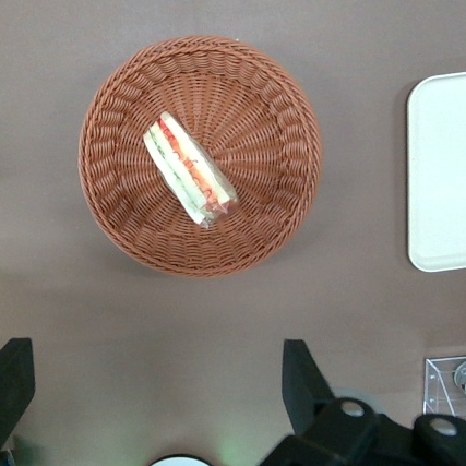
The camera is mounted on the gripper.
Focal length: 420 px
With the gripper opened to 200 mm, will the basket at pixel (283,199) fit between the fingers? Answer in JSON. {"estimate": false}
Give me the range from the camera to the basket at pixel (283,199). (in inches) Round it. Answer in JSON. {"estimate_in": 21}
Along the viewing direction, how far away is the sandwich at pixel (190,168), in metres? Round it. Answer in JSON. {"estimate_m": 0.47}
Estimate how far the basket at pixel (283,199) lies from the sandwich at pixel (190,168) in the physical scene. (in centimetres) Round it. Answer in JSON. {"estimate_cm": 14}
